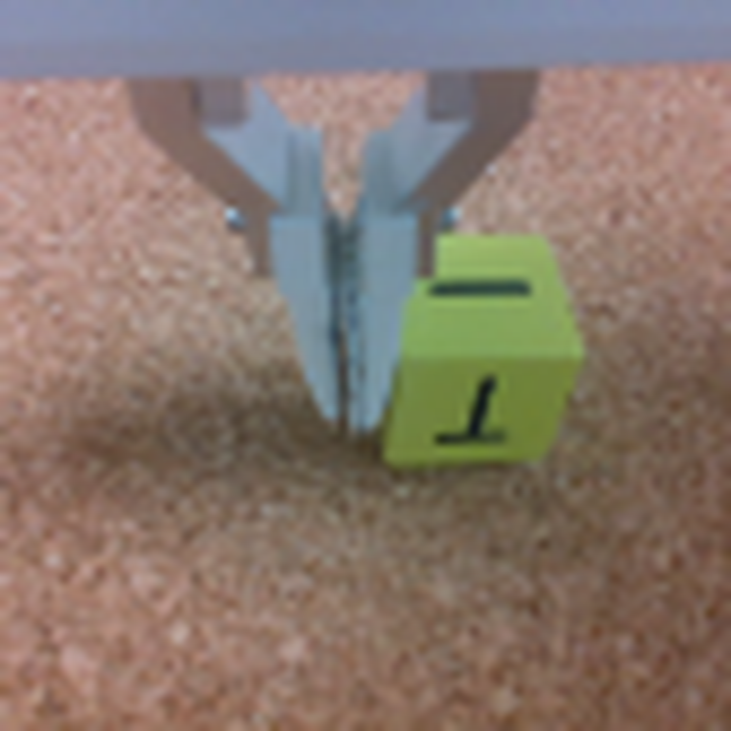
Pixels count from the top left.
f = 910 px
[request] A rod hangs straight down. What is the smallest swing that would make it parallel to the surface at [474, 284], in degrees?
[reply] 85
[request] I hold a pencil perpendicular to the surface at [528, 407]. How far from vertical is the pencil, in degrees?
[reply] 87
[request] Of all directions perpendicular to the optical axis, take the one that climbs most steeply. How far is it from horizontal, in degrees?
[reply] 41
